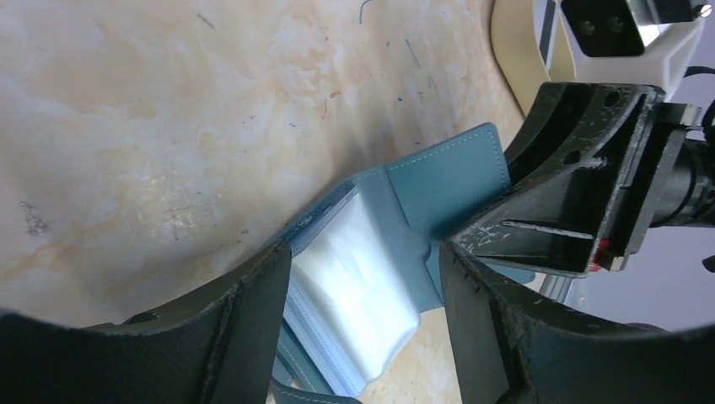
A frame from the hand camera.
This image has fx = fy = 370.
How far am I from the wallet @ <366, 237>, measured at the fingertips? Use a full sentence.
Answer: Right now, the wallet @ <366, 237> is 4.1 cm from the gripper tips.
